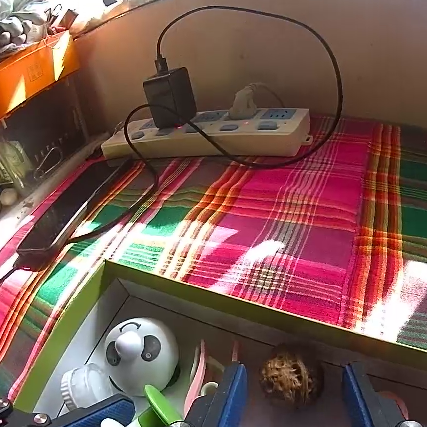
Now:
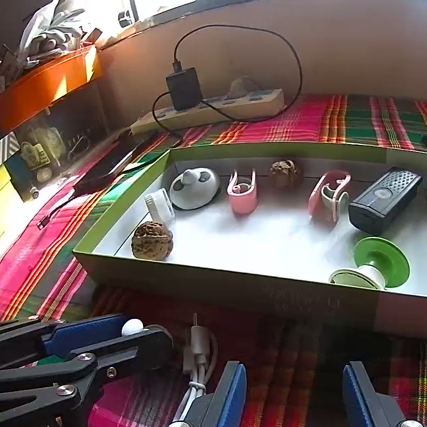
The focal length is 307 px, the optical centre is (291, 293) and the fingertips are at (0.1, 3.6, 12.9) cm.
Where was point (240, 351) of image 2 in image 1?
out of view
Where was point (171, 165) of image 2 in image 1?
[113, 283]
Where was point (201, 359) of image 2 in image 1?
out of view
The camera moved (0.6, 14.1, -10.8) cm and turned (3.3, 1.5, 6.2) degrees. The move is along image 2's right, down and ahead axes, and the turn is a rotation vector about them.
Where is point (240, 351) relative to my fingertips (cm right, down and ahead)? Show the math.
Same point in image 1: out of view, so can't triangulate
Depth ≈ 15.8 cm
Right of the camera = (x − centre x) × depth / focal length = (240 − 291) × 15.8 / 307 = -2.6 cm
Down from the camera = (y − centre y) × depth / focal length = (351 − 293) × 15.8 / 307 = 3.0 cm
Offset = (right, down, depth) − fingertips = (-2.6, 3.0, 15.8) − (0.1, 3.6, 12.9) = (-2.7, -0.6, 2.9) cm
Is that point where the fingertips would close? no
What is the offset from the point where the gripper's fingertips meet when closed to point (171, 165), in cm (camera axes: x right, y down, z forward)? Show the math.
Same point in image 1: (113, 283)
Lens distortion: too large to triangulate
Depth ≈ 26.7 cm
Right of the camera ≈ -11.8 cm
Down from the camera ≈ -12.6 cm
Offset = (right, down, depth) − fingertips = (-11.8, -12.6, 26.7) − (0.1, 3.6, 12.9) = (-11.9, -16.2, 13.8) cm
Is that point where the fingertips would close? no
